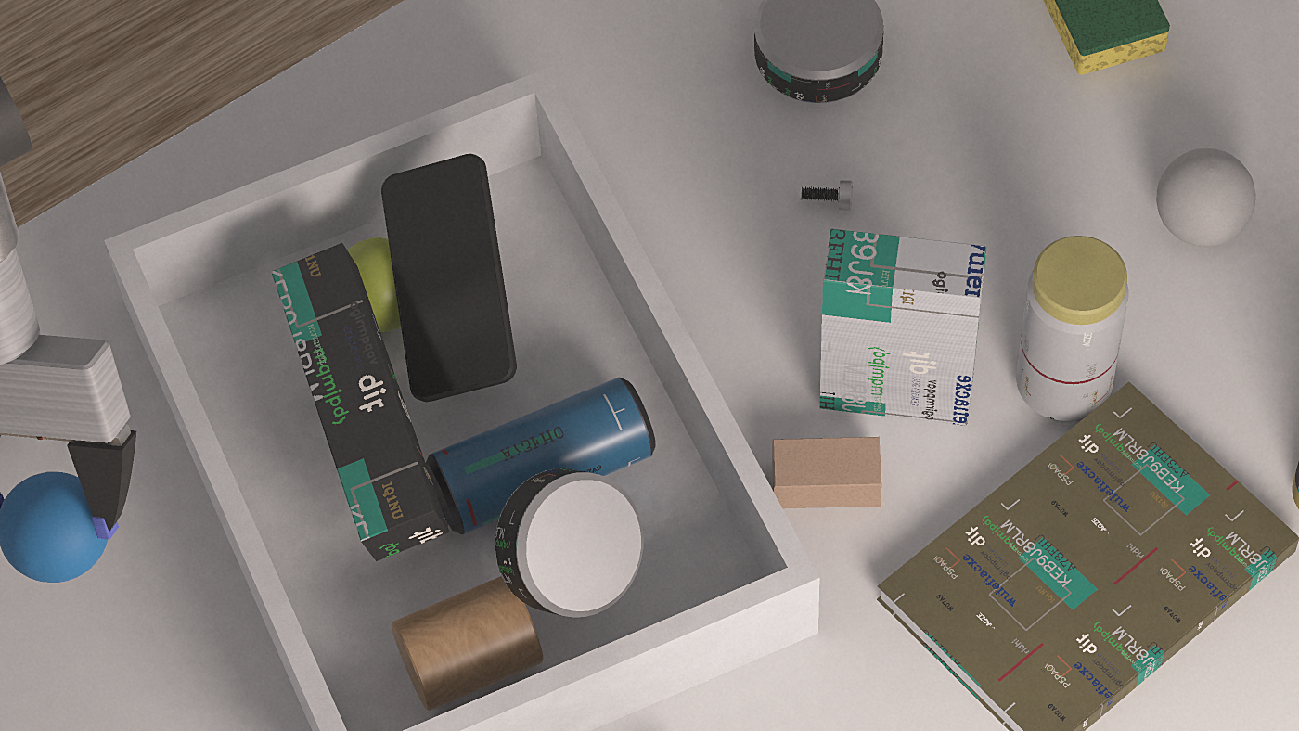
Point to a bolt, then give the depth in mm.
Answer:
[831,194], 2161 mm

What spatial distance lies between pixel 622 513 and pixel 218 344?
322 mm

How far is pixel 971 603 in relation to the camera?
6.579 feet

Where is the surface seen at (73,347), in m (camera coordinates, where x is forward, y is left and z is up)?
(1.637, 0.281, 0.009)

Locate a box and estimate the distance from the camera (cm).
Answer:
(359, 403), 201.0 cm

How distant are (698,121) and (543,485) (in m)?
0.36

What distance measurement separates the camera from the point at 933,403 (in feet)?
6.79

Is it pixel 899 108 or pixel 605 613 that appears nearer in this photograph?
pixel 605 613

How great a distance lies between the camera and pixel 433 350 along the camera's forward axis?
206.2cm

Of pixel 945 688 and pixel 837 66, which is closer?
pixel 945 688

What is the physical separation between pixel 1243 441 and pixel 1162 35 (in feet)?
0.97

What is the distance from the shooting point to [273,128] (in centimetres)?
221.5

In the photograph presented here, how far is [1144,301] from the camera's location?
6.981 feet

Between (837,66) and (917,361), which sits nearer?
(917,361)

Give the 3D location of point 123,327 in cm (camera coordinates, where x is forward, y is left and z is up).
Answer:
(214.3, 33.5, 2.5)

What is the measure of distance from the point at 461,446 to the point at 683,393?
0.14 meters

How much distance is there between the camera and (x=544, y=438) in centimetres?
202.9

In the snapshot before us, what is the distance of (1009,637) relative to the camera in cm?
199.3

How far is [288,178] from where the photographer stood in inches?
82.89
